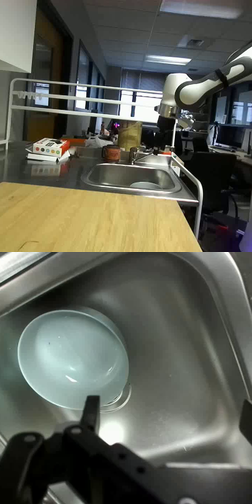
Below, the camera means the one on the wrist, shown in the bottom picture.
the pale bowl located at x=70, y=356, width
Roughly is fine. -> Approx. 7 inches.
